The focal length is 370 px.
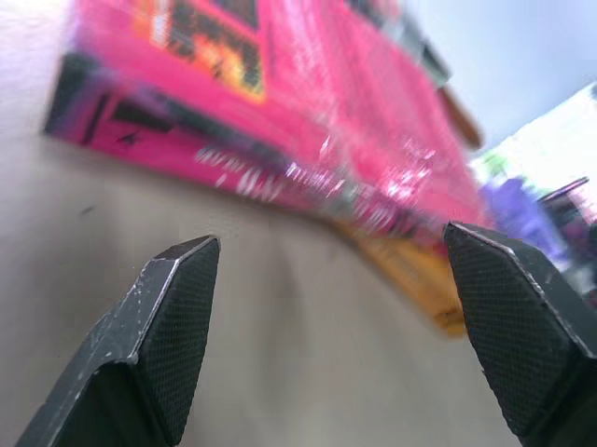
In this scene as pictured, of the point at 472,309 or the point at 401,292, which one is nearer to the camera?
the point at 472,309

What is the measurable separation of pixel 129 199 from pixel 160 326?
0.267ft

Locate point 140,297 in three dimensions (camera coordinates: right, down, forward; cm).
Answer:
(-2.9, 1.3, 6.7)

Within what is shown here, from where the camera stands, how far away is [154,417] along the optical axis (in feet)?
0.208

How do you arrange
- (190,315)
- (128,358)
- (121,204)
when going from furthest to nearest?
(121,204) → (190,315) → (128,358)

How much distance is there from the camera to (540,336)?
6.3 cm

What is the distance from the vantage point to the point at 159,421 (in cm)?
6.4

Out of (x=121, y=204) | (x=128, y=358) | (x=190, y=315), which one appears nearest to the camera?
(x=128, y=358)

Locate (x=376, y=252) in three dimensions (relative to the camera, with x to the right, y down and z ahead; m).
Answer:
(0.050, 0.018, 0.236)

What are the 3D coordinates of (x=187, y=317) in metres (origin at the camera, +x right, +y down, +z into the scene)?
(-0.023, 0.019, 0.075)

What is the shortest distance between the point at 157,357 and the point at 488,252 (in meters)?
0.070

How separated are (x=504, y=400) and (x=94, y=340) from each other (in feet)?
0.257

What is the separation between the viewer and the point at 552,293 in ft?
0.208

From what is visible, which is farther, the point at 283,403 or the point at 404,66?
the point at 404,66

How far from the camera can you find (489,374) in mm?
79

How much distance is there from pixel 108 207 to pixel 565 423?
0.432 feet

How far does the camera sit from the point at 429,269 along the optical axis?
24.1cm

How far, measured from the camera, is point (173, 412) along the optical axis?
0.068 meters

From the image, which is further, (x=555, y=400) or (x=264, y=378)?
(x=264, y=378)

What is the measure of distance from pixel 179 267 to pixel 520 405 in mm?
71

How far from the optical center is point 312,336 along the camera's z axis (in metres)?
0.167

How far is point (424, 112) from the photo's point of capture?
27.5cm

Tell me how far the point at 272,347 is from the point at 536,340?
0.102m
